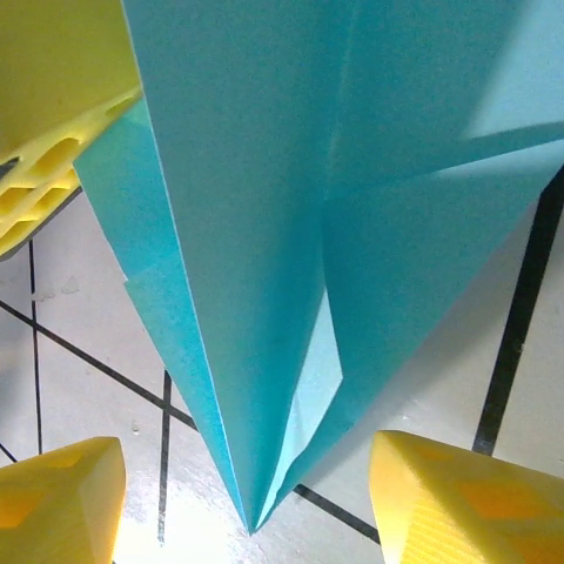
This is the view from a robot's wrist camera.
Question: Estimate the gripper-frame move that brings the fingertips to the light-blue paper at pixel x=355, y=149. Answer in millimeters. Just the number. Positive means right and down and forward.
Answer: [+25, -54, +37]

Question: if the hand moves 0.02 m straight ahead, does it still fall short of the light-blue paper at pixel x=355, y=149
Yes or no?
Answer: Yes

